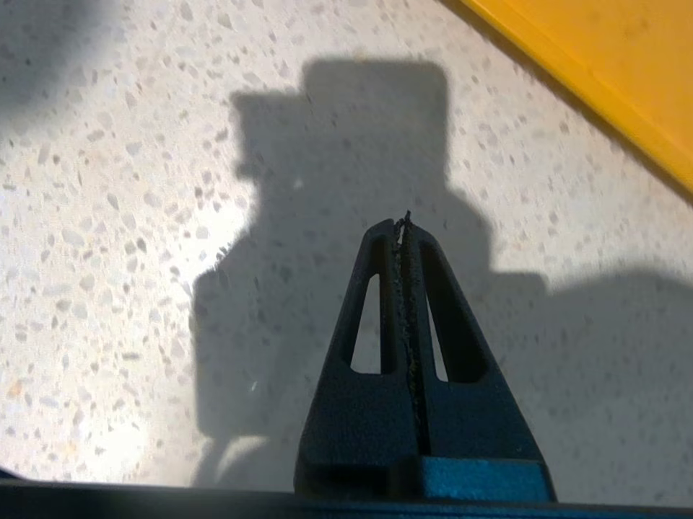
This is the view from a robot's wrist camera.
(1) Report the depth value at pixel (x=114, y=122).
Solution: 13.4 cm
(2) Is pixel (x=674, y=308) nearer than 22 cm to the camera or not? (Y/N)
Solution: Y
(3) What's the camera's distance to pixel (x=608, y=486)?
Solution: 17.0 cm
(4) Please verify whether the lens is less than 20 cm from pixel (x=227, y=104). (Y/N)
Solution: Y
(5) At what distance from the camera does pixel (x=299, y=22) appear?
Solution: 13.6 cm
(6) What's the camera depth reading for pixel (x=460, y=232)?
Solution: 15.1 cm
(7) Looking at this photo, what's the depth of pixel (x=177, y=90)?
Solution: 13.4 cm
(8) need distance pixel (x=608, y=486) to pixel (x=299, y=22)
Solution: 19.3 cm
